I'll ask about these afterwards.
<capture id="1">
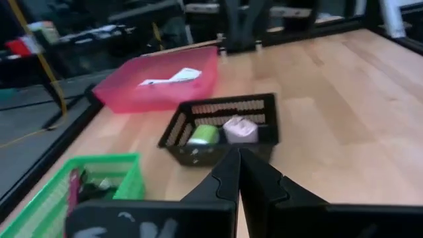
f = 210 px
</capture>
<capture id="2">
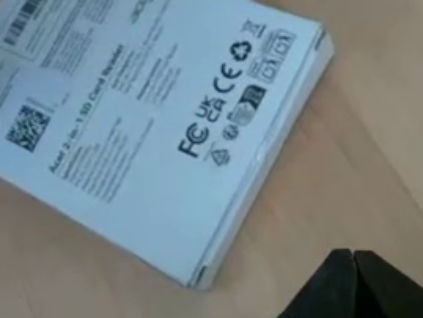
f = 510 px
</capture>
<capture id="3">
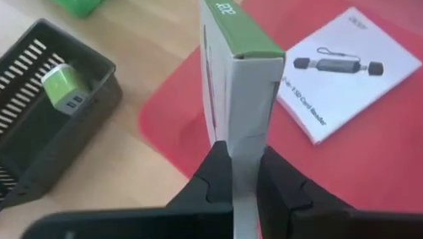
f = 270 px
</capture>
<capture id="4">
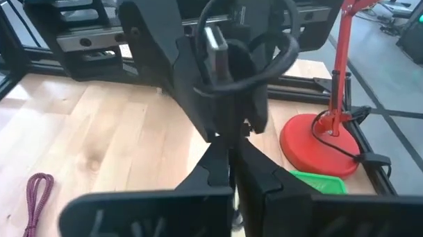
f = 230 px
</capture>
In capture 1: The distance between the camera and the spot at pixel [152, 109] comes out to 46.2 centimetres.
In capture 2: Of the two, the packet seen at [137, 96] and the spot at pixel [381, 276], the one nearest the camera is the spot at pixel [381, 276].
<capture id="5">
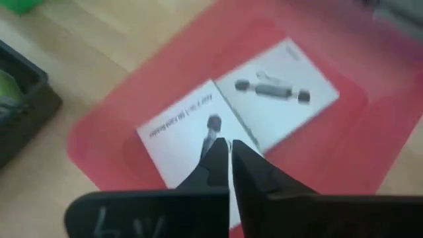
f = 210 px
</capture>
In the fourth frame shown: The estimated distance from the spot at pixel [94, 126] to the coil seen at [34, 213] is 16.4 centimetres.
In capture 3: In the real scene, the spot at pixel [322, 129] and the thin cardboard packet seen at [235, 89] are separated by 17.5 centimetres, point to point.
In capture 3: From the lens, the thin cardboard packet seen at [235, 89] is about 7.5 centimetres away.
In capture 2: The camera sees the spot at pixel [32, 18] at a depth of 18.6 centimetres.
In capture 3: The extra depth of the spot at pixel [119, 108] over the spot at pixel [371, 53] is 4.8 centimetres.
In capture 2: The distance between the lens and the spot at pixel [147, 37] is 16.6 centimetres.
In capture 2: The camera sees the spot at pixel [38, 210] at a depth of 18.3 centimetres.
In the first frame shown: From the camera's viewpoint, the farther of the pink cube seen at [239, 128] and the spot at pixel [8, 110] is the spot at pixel [8, 110].
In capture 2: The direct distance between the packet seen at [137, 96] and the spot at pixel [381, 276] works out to 10.0 centimetres.
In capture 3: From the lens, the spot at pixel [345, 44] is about 24.9 centimetres away.
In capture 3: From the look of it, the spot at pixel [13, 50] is 26.9 centimetres from the camera.
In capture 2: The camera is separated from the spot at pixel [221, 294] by 15.0 centimetres.
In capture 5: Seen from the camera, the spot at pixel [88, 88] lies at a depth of 22.6 centimetres.
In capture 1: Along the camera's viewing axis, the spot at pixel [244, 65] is 56.6 centimetres out.
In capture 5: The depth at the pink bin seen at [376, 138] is 22.2 centimetres.
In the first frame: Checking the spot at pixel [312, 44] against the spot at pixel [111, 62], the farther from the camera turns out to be the spot at pixel [111, 62].
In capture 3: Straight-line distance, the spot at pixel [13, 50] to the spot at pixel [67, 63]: 5.1 centimetres.
